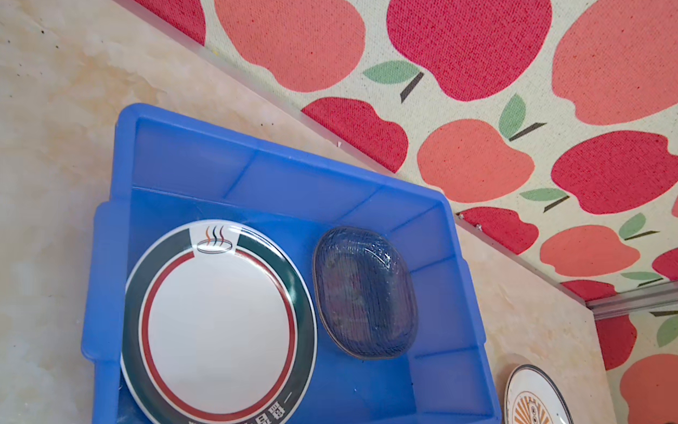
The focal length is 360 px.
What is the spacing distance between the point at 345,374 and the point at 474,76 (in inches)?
14.78

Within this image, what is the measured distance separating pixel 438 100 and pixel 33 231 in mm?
481

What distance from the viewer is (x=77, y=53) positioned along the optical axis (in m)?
0.34

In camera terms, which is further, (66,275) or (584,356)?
(584,356)

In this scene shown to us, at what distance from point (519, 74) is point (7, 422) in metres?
0.60

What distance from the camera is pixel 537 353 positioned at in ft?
2.12

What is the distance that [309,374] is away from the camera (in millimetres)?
323

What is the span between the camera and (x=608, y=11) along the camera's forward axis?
1.442ft

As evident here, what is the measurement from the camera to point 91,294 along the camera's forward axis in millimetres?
188

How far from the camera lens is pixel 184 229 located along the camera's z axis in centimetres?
29.8

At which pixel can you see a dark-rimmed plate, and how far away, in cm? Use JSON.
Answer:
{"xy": [220, 333], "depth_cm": 29.3}

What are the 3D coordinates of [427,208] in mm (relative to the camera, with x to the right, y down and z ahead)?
(104, -1, 462)

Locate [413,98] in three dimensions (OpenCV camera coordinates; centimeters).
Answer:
(9.5, -14.0, 52.6)

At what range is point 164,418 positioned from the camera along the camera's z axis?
0.23m

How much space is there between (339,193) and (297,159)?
79mm

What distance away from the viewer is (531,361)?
2.060 feet

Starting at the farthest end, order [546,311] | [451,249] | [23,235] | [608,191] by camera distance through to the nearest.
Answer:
1. [546,311]
2. [608,191]
3. [451,249]
4. [23,235]

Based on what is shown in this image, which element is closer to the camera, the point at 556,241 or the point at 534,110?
the point at 534,110

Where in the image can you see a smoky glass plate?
(366, 292)
